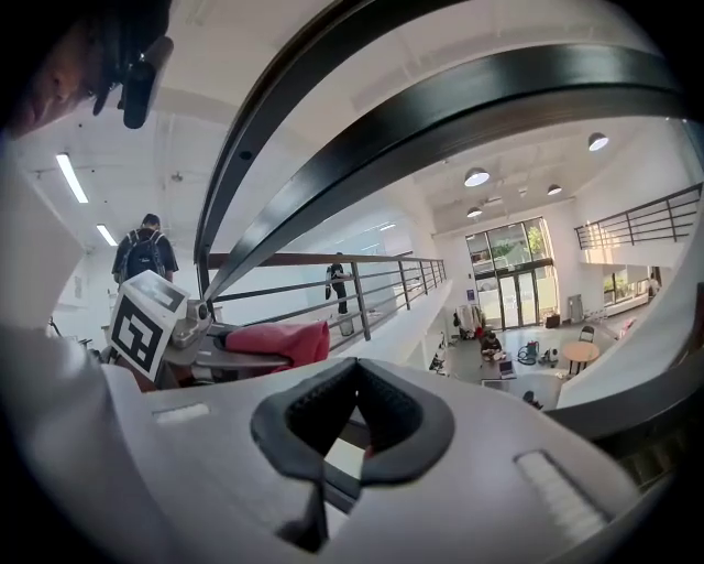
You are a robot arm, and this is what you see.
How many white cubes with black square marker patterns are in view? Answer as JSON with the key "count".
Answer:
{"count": 1}
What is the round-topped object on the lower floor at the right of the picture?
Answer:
It is a round wooden table.
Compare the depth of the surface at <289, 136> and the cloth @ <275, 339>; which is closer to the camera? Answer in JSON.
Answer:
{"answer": "cloth @ <275, 339>"}
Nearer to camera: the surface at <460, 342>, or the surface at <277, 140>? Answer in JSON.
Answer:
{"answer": "surface at <277, 140>"}
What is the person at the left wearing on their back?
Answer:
The person at the left is wearing a dark backpack on their back.
